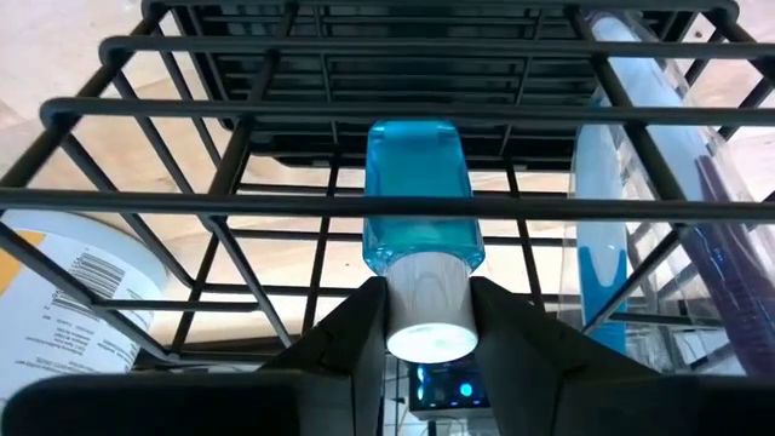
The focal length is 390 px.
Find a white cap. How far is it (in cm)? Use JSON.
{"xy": [431, 326], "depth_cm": 8.7}
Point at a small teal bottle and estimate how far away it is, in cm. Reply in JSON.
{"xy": [424, 252], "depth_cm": 10.0}
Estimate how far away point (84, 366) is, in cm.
20.1
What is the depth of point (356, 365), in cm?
6.2
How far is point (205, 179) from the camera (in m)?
0.195
